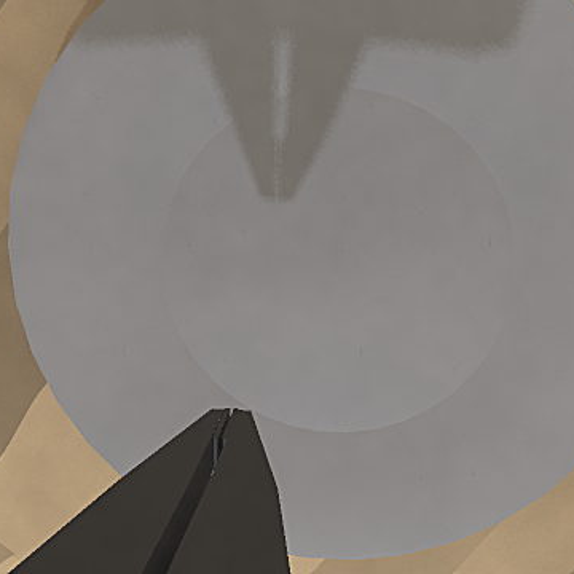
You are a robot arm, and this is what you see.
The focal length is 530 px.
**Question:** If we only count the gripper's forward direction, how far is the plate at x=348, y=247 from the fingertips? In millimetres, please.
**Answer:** 72 millimetres in the pointing direction.

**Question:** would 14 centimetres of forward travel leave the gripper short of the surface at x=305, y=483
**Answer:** No.

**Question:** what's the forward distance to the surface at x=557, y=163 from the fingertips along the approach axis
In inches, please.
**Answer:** About 2.5 inches, forward only.

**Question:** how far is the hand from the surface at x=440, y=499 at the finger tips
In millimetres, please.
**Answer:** About 117 millimetres from the surface at x=440, y=499.

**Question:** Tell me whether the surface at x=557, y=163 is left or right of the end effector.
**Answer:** It's right for the surface at x=557, y=163.

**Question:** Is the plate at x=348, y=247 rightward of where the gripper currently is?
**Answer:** Yes.

